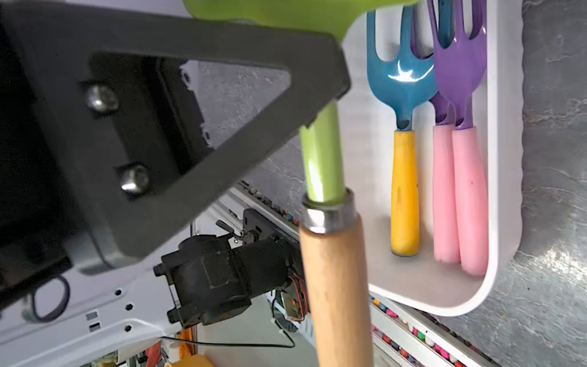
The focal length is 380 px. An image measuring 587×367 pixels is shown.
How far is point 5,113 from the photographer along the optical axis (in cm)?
9.9

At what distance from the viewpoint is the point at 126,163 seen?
0.341 feet

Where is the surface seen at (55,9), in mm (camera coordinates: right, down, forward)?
(-51, -36, 96)

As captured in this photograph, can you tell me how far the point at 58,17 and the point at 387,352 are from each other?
0.38 meters

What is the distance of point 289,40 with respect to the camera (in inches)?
3.89

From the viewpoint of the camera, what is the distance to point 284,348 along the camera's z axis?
1.794ft

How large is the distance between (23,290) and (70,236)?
0.01 metres

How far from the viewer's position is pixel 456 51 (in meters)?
0.25

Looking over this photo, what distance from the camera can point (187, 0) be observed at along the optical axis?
108 millimetres

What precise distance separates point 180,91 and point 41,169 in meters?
0.04

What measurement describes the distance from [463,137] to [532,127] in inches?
1.84

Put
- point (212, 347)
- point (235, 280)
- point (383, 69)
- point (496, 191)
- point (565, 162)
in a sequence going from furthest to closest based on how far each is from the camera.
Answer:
point (212, 347) > point (235, 280) > point (383, 69) > point (565, 162) > point (496, 191)

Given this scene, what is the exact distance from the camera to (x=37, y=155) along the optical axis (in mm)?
101

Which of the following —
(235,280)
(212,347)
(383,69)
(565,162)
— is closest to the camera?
(565,162)

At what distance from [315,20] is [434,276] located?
23.1cm

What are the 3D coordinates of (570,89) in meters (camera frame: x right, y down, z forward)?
(0.175, -0.056, 0.211)

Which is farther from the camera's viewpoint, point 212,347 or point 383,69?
point 212,347

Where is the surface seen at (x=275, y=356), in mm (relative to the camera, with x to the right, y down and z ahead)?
(-21, 238, 573)

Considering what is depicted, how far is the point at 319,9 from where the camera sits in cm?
10.1

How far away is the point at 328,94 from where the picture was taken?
0.10 meters

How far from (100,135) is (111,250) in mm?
26

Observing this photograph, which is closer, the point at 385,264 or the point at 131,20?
the point at 131,20

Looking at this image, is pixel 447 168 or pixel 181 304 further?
pixel 181 304
